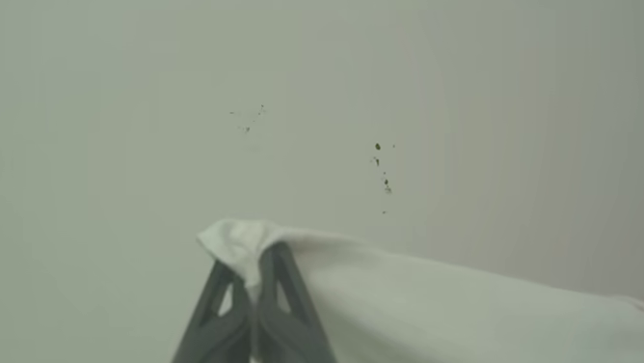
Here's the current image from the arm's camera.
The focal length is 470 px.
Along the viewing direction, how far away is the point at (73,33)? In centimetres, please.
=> 39.1
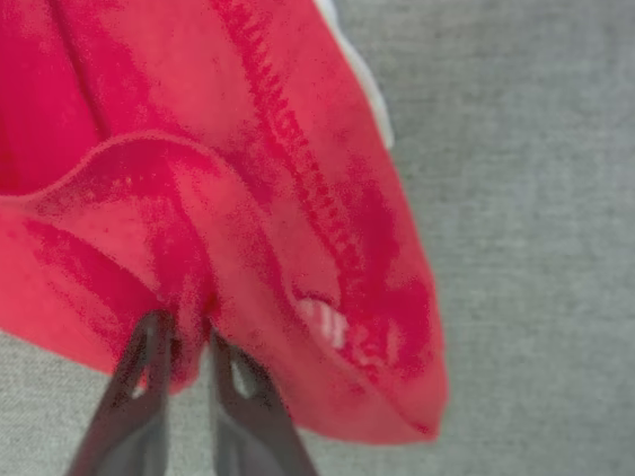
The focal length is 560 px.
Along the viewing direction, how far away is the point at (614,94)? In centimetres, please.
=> 12.1
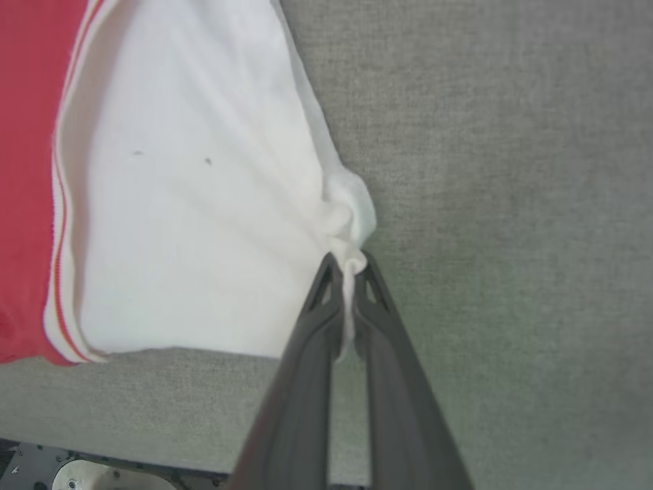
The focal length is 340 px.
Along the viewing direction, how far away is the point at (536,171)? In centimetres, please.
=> 11.3
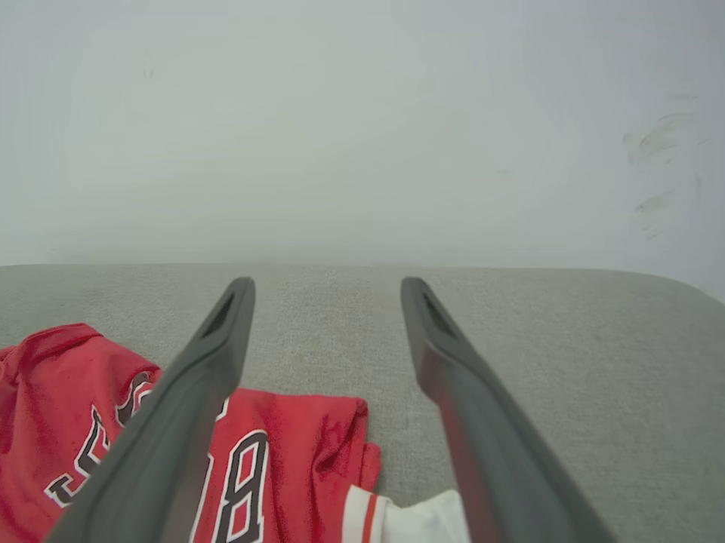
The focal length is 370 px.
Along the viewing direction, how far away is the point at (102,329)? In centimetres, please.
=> 34.5
